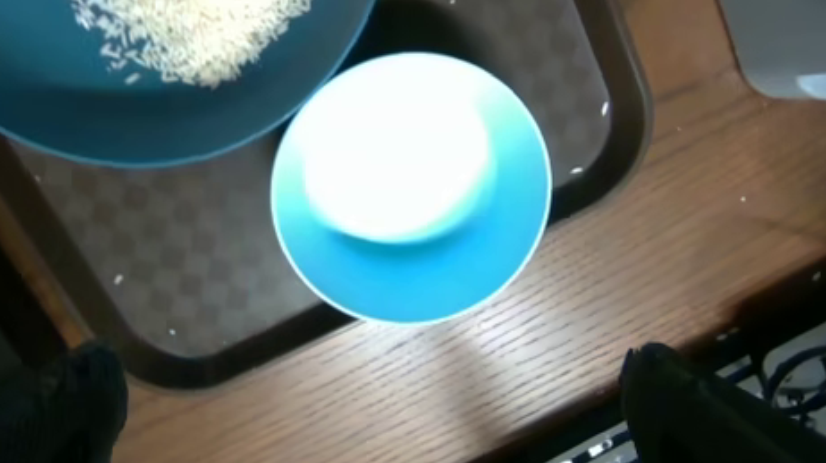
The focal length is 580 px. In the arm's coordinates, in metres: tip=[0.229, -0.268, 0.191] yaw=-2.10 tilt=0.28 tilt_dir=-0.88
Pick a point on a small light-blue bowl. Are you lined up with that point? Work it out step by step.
Small light-blue bowl: at (415, 283)
Spot straight below the gripper: (333, 164)
Gap right in the picture: about 0.038 m
Gap up in the picture: about -0.055 m
Picture right, in the arm's axes = (cos(yaw), sin(yaw)) = (cos(-2.10), sin(-2.10)) = (-0.505, -0.863)
Picture up, in the arm's axes = (-sin(yaw), cos(yaw)) = (0.863, -0.505)
Move = gap right * picture right + gap up * picture up = 0.038 * (-0.505, -0.863) + (-0.055) * (0.863, -0.505) = (-0.067, -0.005) m
Target = tip + move = (0.229, -0.268) + (-0.067, -0.005) = (0.162, -0.273) m
Distance to move = sqrt((-0.067)^2 + (-0.005)^2) = 0.067 m
Lined up (within 0.02 m)? 0.067 >= 0.02, so no
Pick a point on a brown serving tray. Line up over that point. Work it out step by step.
Brown serving tray: at (152, 238)
Spot straight below the gripper: (333, 164)
Gap right in the picture: about -0.090 m
Gap up in the picture: about -0.038 m
Picture right, in the arm's axes = (cos(yaw), sin(yaw)) = (cos(-2.10), sin(-2.10)) = (-0.505, -0.863)
Picture up, in the arm's axes = (-sin(yaw), cos(yaw)) = (0.863, -0.505)
Move = gap right * picture right + gap up * picture up = -0.090 * (-0.505, -0.863) + (-0.038) * (0.863, -0.505) = (0.013, 0.097) m
Target = tip + move = (0.229, -0.268) + (0.013, 0.097) = (0.242, -0.171) m
Distance to move = sqrt(0.013^2 + 0.097^2) = 0.098 m
Lined up to begin with (within 0.02 m)? 0.098 >= 0.02, so no
